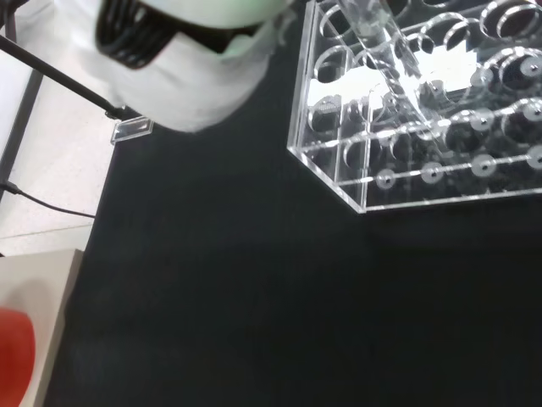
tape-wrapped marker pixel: No tape-wrapped marker in view
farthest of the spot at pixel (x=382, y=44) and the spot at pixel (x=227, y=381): The spot at pixel (x=227, y=381)
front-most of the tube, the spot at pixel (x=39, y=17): The tube
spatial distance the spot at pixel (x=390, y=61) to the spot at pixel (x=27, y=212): 2060 mm
